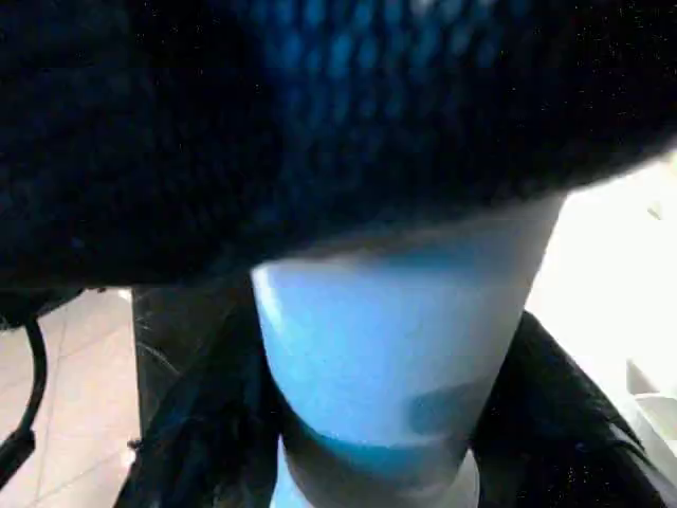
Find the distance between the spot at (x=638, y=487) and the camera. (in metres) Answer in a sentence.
The spot at (x=638, y=487) appears at a camera distance of 0.055 metres.
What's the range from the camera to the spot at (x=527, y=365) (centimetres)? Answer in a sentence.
The distance from the camera to the spot at (x=527, y=365) is 7.3 centimetres.
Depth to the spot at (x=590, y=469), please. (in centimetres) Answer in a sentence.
The spot at (x=590, y=469) has a depth from the camera of 5.8 centimetres.
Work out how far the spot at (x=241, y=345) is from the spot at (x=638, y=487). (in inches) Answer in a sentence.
The estimated distance from the spot at (x=638, y=487) to the spot at (x=241, y=345) is 2.5 inches.
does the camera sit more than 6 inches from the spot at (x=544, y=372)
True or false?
false
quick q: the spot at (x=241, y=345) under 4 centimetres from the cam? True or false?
false
